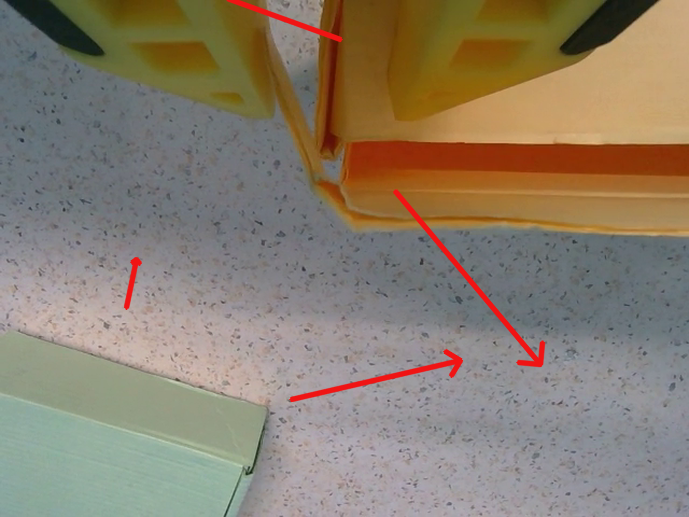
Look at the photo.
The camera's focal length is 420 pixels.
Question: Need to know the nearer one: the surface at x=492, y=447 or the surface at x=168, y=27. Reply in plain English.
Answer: Should be the surface at x=168, y=27.

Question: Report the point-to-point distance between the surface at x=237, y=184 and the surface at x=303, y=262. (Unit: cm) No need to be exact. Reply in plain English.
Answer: I get 5 cm.

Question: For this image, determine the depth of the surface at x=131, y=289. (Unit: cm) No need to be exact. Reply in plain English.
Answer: Its depth is about 22 cm.

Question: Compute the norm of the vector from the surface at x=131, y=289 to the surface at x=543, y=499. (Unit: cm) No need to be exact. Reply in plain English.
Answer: They're about 28 cm apart.

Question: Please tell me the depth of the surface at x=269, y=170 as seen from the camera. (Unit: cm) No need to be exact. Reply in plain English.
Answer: 20 cm from the camera.

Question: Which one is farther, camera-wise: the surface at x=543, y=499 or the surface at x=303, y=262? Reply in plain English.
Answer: The surface at x=543, y=499 lies farther out.

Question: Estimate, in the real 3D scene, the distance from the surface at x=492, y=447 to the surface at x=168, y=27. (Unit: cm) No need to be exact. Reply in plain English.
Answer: Around 27 cm.

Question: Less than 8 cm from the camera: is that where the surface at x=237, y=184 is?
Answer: No

